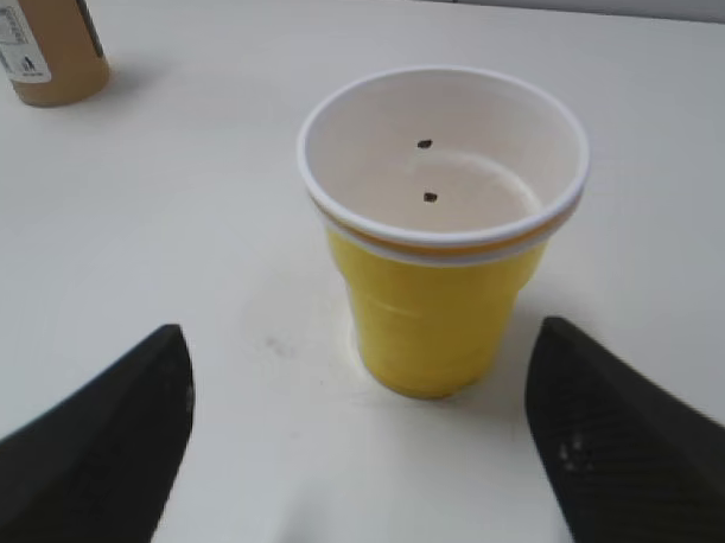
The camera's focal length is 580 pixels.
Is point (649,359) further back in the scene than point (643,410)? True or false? True
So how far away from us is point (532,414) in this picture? Estimated at 12.2 centimeters.
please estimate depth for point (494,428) Looks like 18.2 centimeters.
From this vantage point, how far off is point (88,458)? Roughly 7.6 centimeters.
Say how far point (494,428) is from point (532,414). 6.3 centimeters or so.
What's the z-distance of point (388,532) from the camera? About 16.2 centimeters from the camera.
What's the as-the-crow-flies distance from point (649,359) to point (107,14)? It's about 38.8 centimeters.
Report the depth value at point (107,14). Somewhere near 39.1 centimeters.
